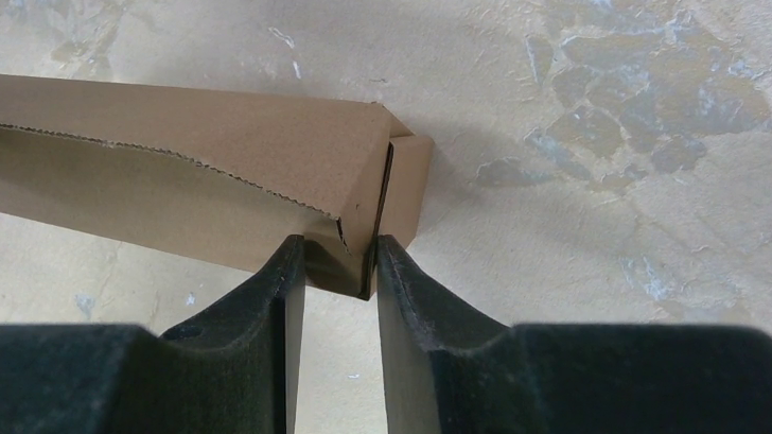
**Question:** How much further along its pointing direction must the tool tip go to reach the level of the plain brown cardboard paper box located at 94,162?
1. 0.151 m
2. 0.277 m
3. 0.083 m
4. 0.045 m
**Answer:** 4

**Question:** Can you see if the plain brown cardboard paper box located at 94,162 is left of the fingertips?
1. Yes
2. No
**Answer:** 1

